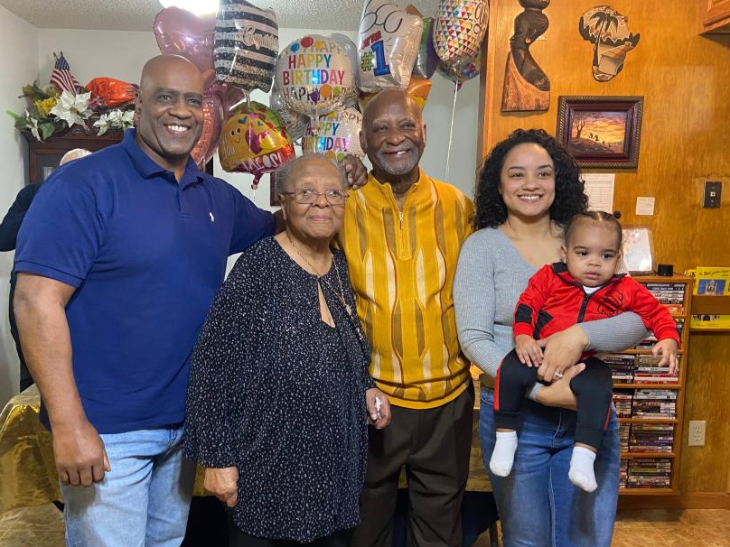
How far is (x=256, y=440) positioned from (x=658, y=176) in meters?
2.38

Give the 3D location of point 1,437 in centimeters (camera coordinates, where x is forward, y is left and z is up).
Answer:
(196, 116, -53)

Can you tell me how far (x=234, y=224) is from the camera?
67.2 inches

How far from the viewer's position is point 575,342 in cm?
143

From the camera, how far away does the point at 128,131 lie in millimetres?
1495

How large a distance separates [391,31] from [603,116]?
129 cm

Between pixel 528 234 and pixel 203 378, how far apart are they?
2.93 ft

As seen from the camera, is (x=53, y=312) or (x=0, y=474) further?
(x=0, y=474)

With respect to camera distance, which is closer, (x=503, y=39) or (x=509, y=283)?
(x=509, y=283)

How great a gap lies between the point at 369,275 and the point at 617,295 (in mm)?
620

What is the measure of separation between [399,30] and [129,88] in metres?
2.21

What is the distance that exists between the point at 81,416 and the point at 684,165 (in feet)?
9.11

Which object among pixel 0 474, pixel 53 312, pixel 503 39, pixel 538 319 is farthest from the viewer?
pixel 503 39

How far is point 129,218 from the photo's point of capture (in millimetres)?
1362

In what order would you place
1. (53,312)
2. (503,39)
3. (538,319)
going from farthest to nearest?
(503,39) > (538,319) > (53,312)

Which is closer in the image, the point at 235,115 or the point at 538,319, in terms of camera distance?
the point at 538,319

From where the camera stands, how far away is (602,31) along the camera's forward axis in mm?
2858

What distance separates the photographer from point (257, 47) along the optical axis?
2.01 m

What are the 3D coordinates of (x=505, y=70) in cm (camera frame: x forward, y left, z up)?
(284, -63, 91)

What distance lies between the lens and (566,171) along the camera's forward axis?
1669mm

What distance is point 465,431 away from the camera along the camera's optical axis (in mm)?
1804

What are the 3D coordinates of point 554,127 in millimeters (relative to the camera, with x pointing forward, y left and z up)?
(2894, -864, 667)

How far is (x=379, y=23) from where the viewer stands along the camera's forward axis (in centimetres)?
210
